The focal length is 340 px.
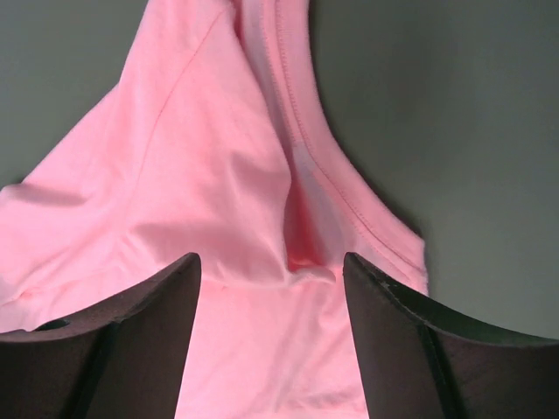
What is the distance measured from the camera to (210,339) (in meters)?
0.281

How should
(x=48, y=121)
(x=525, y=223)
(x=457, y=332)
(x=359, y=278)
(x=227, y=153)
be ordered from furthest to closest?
(x=48, y=121)
(x=227, y=153)
(x=525, y=223)
(x=359, y=278)
(x=457, y=332)

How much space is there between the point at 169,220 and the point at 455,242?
18.3cm

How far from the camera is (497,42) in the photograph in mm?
142

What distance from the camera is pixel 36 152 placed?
0.951 feet

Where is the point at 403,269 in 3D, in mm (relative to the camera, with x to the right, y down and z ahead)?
(69, 33, 189)

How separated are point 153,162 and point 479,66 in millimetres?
195

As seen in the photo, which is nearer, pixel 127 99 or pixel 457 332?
pixel 457 332

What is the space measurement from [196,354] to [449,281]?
218 millimetres

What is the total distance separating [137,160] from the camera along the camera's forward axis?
23.9 cm

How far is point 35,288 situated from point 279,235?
322mm

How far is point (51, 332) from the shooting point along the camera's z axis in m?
0.065

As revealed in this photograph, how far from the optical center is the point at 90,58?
230 mm

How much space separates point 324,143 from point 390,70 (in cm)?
4.7

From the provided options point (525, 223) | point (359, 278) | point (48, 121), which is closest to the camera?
point (359, 278)

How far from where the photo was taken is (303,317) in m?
0.231

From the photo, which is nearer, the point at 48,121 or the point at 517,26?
the point at 517,26

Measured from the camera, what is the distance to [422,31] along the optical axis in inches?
5.94

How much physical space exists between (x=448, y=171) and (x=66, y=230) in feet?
1.007

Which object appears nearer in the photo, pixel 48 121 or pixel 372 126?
pixel 372 126

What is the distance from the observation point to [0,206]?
33.5 cm

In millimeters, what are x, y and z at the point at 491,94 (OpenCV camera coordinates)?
(93, -50, 149)

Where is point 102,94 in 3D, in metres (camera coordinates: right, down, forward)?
(-0.123, -0.080, 0.236)
